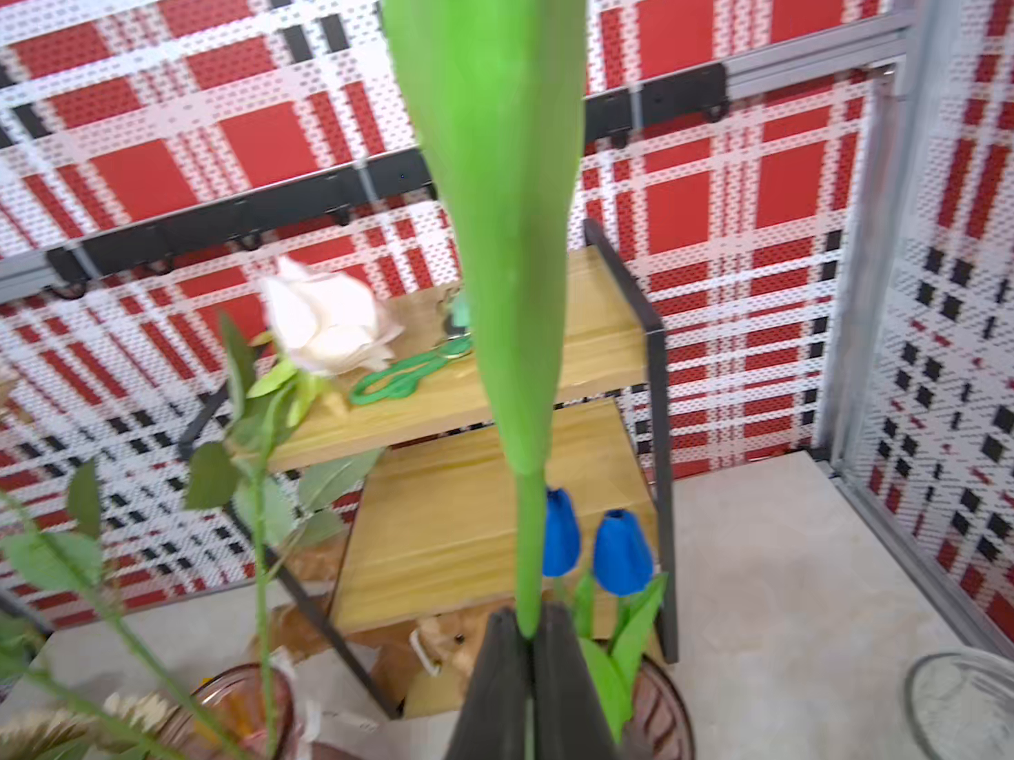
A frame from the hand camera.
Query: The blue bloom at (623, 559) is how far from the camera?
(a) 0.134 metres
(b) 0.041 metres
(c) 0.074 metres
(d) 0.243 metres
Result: d
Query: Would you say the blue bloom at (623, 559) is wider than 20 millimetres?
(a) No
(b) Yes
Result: b
